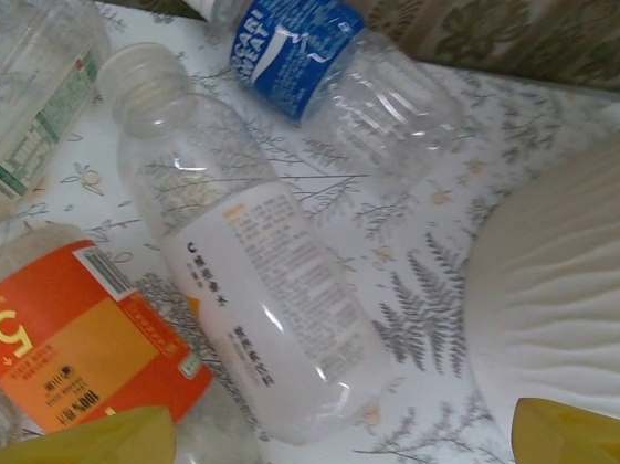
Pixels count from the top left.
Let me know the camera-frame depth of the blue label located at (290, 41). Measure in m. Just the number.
0.205

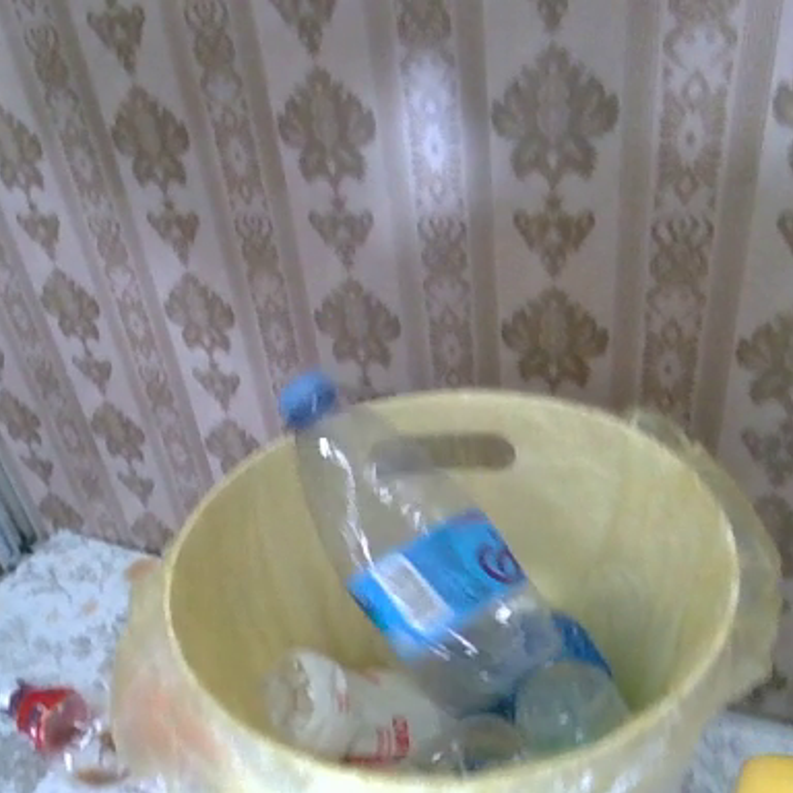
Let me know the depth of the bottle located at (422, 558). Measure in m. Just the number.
0.392

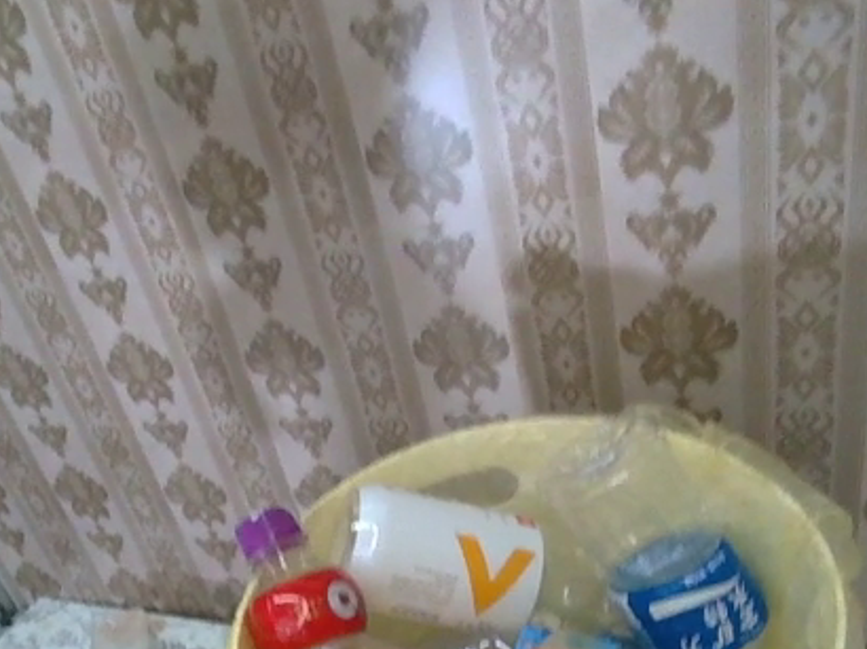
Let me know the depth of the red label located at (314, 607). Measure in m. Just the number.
0.377

